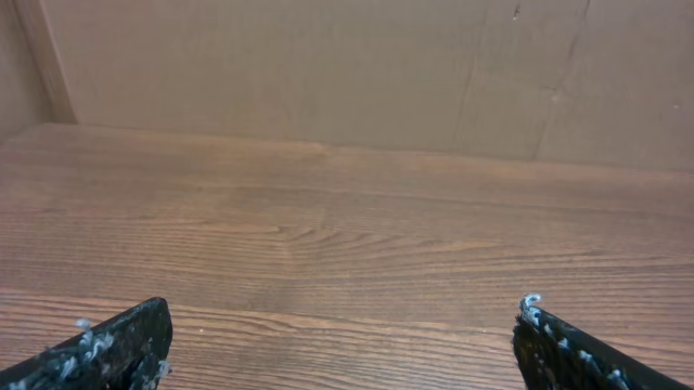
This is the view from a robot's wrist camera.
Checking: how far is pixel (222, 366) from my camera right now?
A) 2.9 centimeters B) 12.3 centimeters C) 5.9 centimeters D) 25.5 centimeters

D

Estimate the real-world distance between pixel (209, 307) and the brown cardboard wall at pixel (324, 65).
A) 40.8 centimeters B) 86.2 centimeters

A

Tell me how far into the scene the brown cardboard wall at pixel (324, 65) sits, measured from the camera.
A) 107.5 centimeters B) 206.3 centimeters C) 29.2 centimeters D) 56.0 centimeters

D

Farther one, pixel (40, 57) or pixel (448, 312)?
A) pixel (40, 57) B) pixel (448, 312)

A

